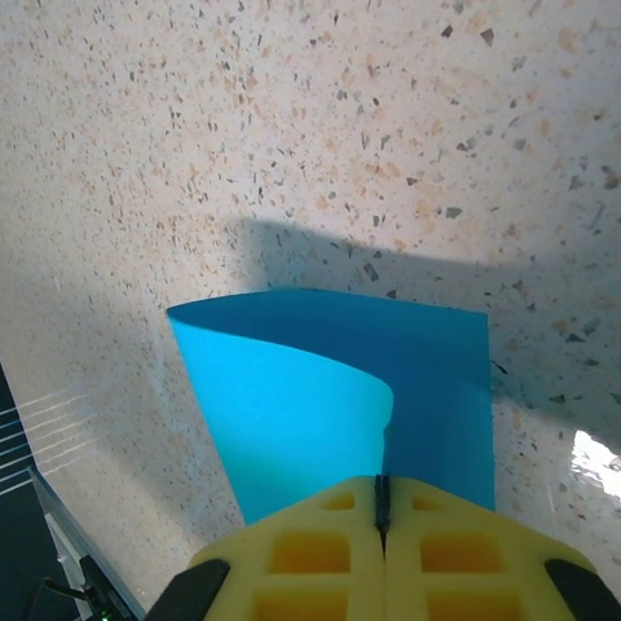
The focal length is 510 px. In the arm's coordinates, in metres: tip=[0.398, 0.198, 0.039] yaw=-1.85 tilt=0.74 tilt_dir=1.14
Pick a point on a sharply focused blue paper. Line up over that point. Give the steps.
Sharply focused blue paper: pixel (299, 401)
Going straight down, the gripper lands at: (439, 461)
Offset right in the picture ≈ -0.041 m
Offset up in the picture ≈ 0.000 m
Picture right, in the arm's axes = (cos(yaw), sin(yaw)) = (cos(-1.85), sin(-1.85)) = (-0.276, -0.961)
Picture up, in the arm's axes = (-sin(yaw), cos(yaw)) = (0.961, -0.276)
Move = offset right × picture right + offset up × picture up = -0.041 × (-0.276, -0.961) + 0.000 × (0.961, -0.276) = (0.011, 0.039) m
New position = tip + move = (0.398, 0.198) + (0.011, 0.039) = (0.409, 0.237) m
Length of the move = √(0.011² + 0.039²) = 0.041 m
Already lined up (within 0.02 m)? 0.041 ≥ 0.02, so no
